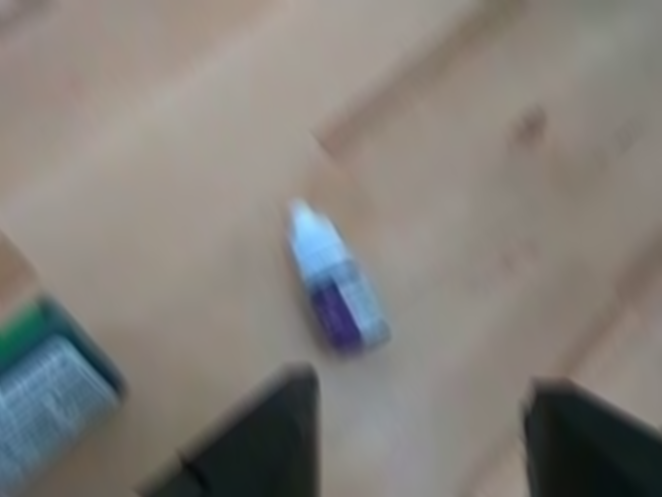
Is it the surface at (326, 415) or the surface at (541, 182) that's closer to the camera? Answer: The surface at (326, 415)
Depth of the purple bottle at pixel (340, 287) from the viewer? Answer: Roughly 22.6 centimeters
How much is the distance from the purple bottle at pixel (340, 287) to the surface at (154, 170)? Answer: Roughly 7.1 centimeters
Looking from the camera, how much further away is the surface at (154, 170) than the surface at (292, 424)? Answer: Roughly 15.6 centimeters
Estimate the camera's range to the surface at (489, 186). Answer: Roughly 26.2 centimeters
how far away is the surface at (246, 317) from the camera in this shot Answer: Roughly 23.4 centimeters
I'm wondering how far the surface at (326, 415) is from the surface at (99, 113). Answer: Roughly 12.0 centimeters
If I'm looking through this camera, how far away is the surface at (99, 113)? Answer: Roughly 24.1 centimeters
